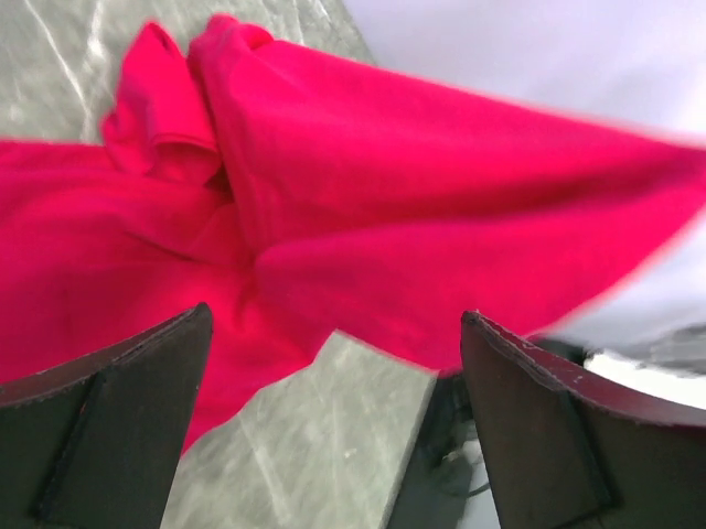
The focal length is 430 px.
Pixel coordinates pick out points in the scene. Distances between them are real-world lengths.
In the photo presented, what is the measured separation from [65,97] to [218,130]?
105 millimetres

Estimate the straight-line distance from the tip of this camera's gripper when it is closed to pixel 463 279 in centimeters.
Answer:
7.1

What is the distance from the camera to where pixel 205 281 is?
0.293 m

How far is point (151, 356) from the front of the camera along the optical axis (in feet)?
0.343

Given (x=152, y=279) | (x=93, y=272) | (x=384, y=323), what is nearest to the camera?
(x=384, y=323)

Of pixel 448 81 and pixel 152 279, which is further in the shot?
pixel 448 81

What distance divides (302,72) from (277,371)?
20.0cm

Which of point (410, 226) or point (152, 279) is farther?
point (152, 279)

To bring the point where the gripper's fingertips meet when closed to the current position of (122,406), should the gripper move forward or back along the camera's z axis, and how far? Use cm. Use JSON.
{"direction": "back", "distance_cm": 5.7}

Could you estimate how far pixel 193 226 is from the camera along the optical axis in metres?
0.293

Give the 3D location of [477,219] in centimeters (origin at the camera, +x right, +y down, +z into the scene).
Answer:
(5.6, -2.1, 19.1)

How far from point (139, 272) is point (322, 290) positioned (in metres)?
0.122

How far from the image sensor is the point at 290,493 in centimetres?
32.2

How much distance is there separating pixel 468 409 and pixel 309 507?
9.72 inches

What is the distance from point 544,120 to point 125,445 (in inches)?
7.56

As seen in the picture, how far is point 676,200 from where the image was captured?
16.6 centimetres

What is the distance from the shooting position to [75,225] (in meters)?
0.248

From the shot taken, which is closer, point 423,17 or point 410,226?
point 410,226

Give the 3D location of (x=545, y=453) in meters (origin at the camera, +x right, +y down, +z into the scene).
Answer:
(0.038, 0.036, 0.083)

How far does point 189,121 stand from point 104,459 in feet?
0.699

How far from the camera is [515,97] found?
57.2 centimetres

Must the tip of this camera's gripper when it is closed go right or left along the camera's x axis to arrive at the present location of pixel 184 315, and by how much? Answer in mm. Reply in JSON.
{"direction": "left", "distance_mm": 45}

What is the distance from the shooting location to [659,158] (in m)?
0.172

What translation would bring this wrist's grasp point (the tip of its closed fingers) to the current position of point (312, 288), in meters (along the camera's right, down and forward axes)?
(-0.014, -0.007, 0.076)

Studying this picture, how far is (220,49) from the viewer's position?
0.821 ft

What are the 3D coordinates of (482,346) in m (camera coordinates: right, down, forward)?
(0.038, 0.023, 0.123)

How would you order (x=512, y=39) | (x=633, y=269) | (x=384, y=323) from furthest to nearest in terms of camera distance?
(x=512, y=39) → (x=384, y=323) → (x=633, y=269)
